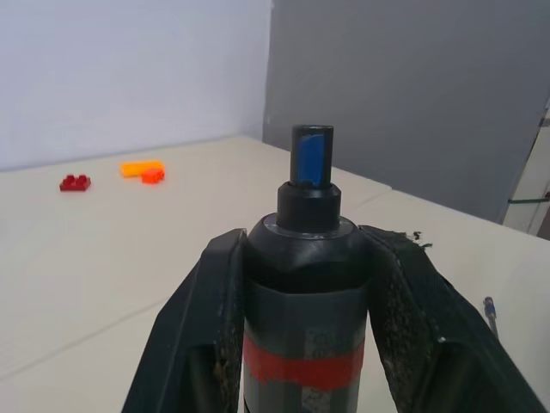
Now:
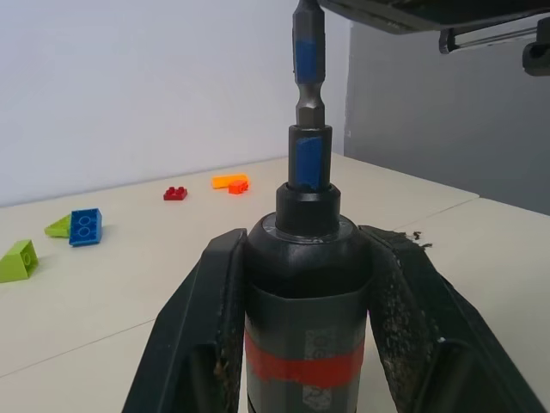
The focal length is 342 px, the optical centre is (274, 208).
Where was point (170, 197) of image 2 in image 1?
[69, 187]
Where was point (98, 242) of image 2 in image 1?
out of view
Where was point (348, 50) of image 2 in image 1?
[269, 33]
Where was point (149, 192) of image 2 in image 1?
[39, 180]
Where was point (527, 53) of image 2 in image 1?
moved
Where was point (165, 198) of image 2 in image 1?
[62, 188]
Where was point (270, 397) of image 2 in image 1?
on the gripper
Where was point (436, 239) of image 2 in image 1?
hidden
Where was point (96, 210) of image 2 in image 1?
out of view
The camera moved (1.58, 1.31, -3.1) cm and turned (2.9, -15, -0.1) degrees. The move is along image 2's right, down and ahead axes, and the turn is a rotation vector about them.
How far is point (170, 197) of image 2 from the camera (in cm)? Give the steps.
In image 1: (69, 187)
Lens distortion: small
Without the rotation = (69, 187) rotated by (-2.9, 15, 0.1) degrees = (177, 206)
Disparity in y = 206 - 197 = 9 px, too small to triangulate
Depth by eye: about 55.0 cm
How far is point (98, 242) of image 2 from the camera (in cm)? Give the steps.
In image 1: out of view, so can't triangulate
Depth by eye: about 41.0 cm
